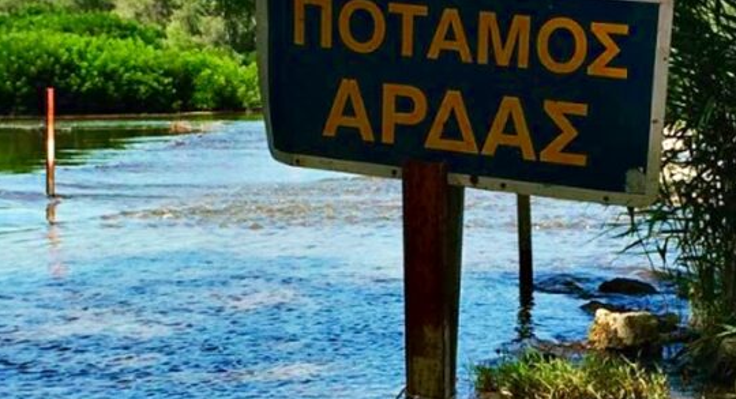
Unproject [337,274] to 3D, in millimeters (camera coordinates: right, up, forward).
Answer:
(-348, -860, 15771)

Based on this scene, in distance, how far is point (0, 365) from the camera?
1109 centimetres

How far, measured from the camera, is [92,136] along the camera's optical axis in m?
46.9

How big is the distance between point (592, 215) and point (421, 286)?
18.2m

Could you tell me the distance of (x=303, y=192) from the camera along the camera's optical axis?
85.9 feet

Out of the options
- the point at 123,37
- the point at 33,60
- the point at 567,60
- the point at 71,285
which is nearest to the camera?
the point at 567,60

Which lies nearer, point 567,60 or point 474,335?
point 567,60

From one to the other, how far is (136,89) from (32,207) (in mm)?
44470

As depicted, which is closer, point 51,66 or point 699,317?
point 699,317

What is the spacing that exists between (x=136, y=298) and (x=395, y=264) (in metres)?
3.44

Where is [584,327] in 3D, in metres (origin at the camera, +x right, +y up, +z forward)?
(1.97, -1.17, 12.41)

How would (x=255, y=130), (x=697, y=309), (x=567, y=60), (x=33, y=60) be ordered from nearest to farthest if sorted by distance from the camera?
1. (x=567, y=60)
2. (x=697, y=309)
3. (x=255, y=130)
4. (x=33, y=60)

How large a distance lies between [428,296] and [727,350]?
6.33m

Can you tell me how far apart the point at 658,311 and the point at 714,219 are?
3654 millimetres

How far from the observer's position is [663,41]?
3.40 m

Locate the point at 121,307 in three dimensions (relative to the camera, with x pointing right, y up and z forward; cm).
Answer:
(-244, -107, 1379)

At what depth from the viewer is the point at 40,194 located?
25.3m

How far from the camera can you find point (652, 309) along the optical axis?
1325 cm

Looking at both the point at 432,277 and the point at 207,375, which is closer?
the point at 432,277

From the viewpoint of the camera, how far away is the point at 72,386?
10341 millimetres

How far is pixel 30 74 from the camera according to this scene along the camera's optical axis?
6239cm

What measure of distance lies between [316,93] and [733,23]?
6.73 m

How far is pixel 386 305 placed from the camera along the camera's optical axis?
13.7 metres
